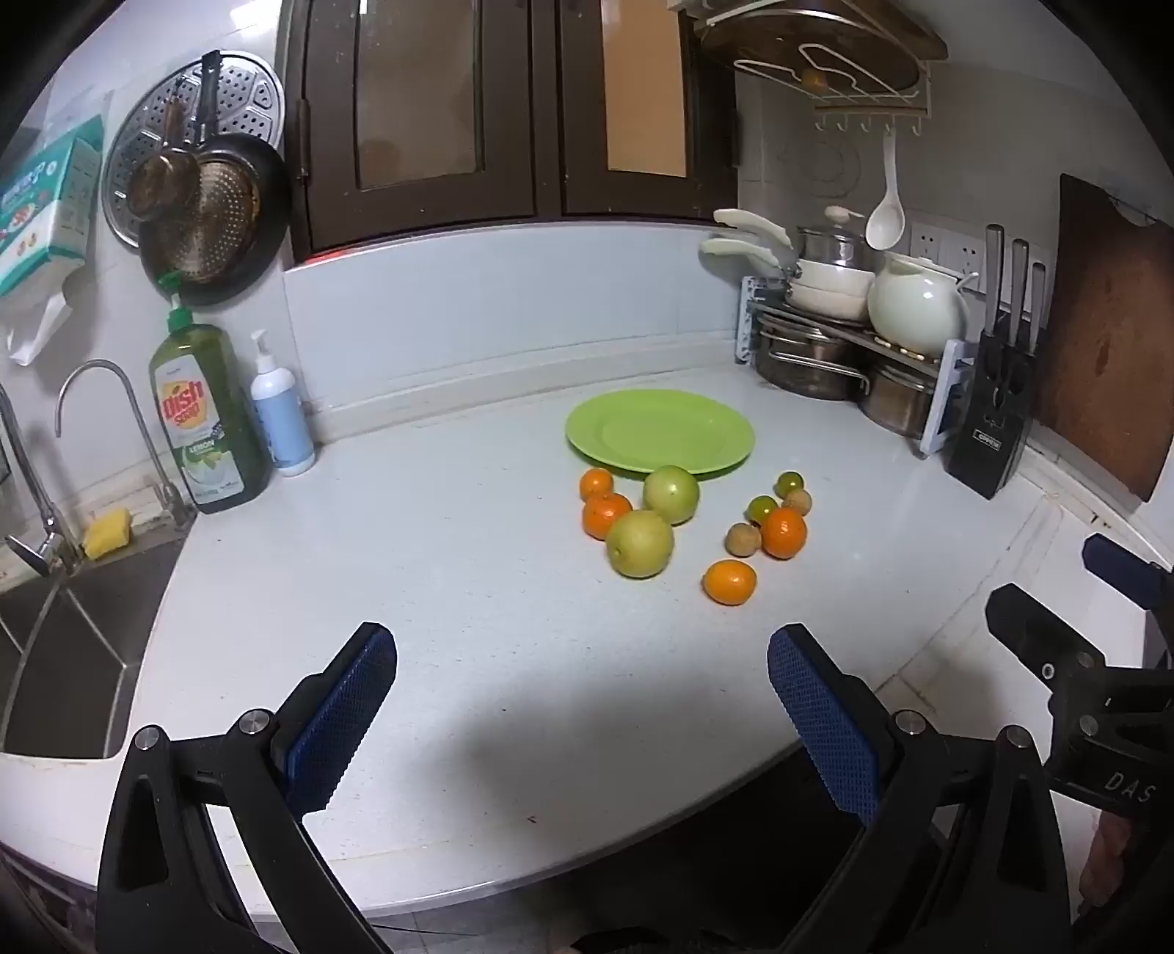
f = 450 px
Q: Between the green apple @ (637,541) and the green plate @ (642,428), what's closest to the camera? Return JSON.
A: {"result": "green apple"}
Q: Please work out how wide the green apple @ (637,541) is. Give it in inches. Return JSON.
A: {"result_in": 2.0}
